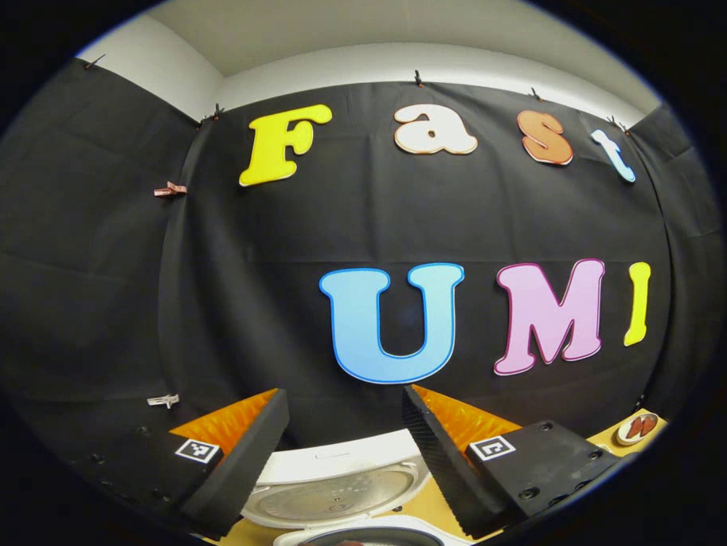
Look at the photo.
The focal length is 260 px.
I need to know if point (512, 296) is closer than 0.2 m to the camera. (yes/no)
no
What's the depth of point (312, 244) in this frame?
Roughly 0.581 m from the viewpoint.
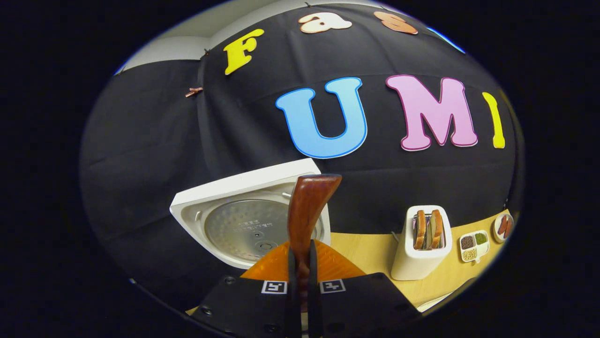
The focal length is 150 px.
I need to know if point (221, 196) is closer than 0.07 m to the camera. (yes/no)
no
What's the depth of point (400, 211) in this frame?
Roughly 0.494 m from the viewpoint.
